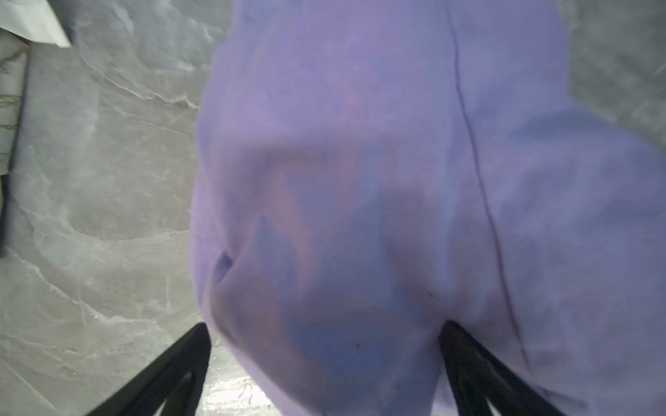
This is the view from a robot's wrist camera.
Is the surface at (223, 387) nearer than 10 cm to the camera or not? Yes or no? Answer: No.
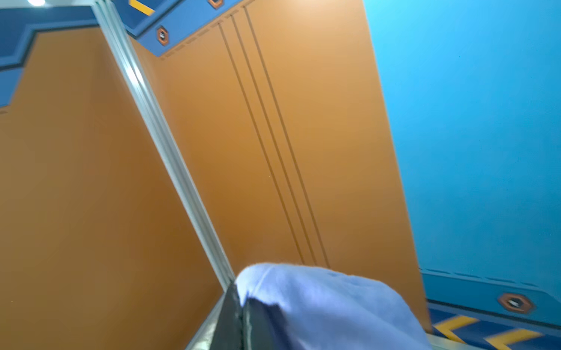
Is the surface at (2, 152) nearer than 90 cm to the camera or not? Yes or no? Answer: Yes.
